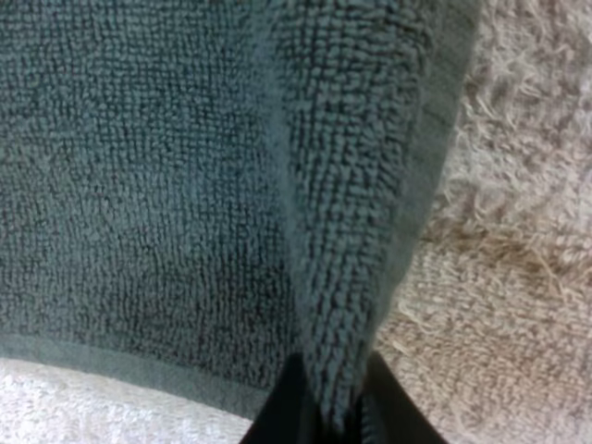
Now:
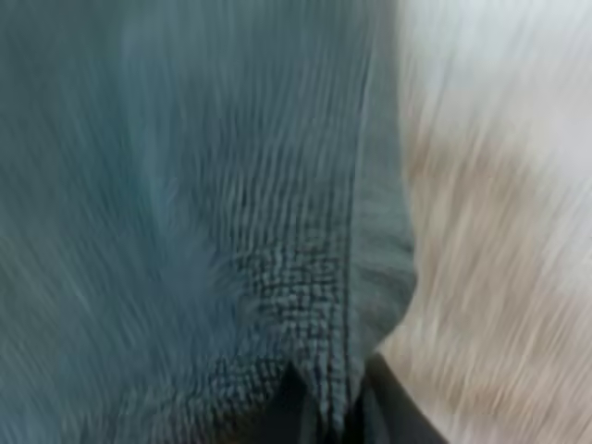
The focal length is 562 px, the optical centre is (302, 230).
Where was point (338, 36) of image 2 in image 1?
out of view
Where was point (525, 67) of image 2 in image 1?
out of view
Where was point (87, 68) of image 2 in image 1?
out of view
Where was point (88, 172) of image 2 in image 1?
out of view
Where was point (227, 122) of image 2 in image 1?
out of view
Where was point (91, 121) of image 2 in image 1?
out of view
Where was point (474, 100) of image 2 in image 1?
out of view
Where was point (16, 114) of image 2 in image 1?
out of view
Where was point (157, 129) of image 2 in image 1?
out of view
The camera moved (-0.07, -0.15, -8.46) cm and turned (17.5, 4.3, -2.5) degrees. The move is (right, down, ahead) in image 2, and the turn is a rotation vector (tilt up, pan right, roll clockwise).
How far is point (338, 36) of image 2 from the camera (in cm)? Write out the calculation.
Match in image 1: out of view, so can't triangulate
Depth ≈ 15.4 cm
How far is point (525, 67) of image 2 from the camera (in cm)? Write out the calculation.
Match in image 1: out of view, so can't triangulate
Depth ≈ 19.2 cm
